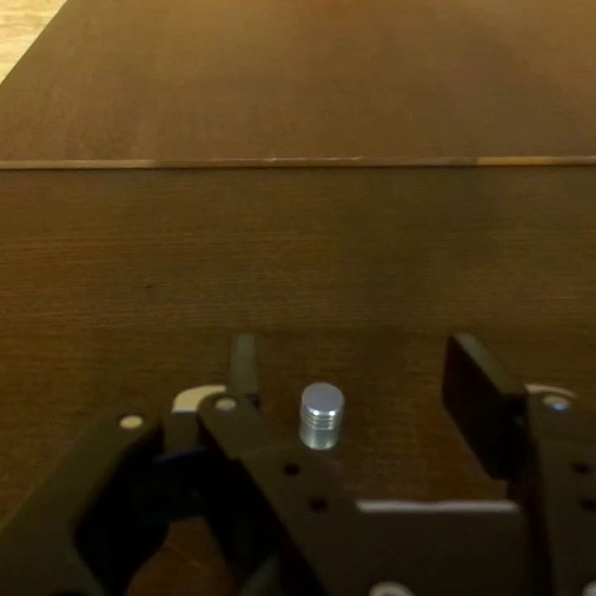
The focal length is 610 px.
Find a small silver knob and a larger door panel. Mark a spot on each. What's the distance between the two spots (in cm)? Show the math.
Small silver knob: at (322, 415), depth: about 16.3 cm
Larger door panel: at (369, 82), depth: about 38.3 cm
Gap in the image plane: about 17.9 cm
Depth gap = 38.3 - 16.3 = 22.0 cm
Total distance = sqrt(gap in the image plane^2 + depth gap^2) = sqrt(17.9^2 + 22.0^2) = 28.4 cm
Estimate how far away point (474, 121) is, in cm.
33.7
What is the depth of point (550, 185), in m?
0.285
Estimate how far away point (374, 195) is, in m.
0.278
